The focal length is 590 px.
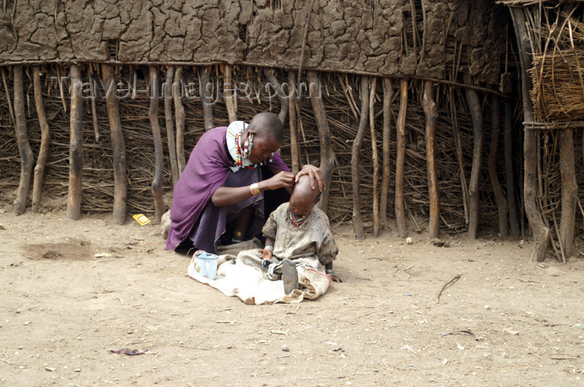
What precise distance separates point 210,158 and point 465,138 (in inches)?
117

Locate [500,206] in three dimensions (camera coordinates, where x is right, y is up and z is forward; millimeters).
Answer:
(2286, -141, 6410)

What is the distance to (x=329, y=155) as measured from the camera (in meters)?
6.34

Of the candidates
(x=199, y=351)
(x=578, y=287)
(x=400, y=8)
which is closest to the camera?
(x=199, y=351)

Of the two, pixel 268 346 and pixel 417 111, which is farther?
pixel 417 111

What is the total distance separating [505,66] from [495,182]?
1244mm

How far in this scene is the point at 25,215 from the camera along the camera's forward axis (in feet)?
21.1

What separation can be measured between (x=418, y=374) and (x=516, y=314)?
125cm

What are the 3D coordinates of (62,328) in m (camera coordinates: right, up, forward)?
(-1.33, -0.78, 3.41)

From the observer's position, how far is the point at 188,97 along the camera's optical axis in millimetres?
6332

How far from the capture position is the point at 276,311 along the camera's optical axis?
154 inches

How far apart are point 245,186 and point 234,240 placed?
654 mm

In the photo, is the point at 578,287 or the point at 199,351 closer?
the point at 199,351

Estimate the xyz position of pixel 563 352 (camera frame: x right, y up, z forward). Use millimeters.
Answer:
(1511, -884, 3260)

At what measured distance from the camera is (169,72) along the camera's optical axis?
623 cm

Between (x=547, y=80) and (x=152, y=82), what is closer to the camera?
(x=547, y=80)

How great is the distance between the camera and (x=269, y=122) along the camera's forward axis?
16.0 feet

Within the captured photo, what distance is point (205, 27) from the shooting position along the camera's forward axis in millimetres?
6098

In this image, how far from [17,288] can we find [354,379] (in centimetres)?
251

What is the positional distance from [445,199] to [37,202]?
4.50 m

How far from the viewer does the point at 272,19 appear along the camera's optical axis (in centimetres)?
608

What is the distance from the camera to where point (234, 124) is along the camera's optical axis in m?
5.22

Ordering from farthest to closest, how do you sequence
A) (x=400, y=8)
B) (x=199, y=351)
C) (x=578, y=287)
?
(x=400, y=8) → (x=578, y=287) → (x=199, y=351)
